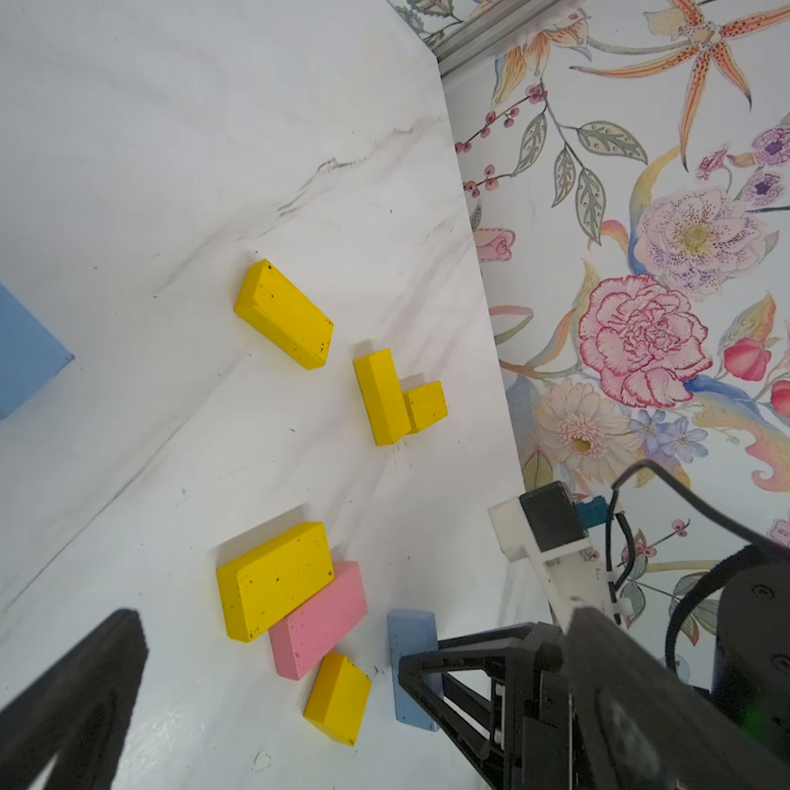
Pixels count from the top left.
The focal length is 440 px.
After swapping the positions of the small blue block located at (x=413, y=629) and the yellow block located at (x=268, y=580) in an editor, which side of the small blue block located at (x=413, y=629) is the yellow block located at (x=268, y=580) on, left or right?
right
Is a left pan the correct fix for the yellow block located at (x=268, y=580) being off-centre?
yes
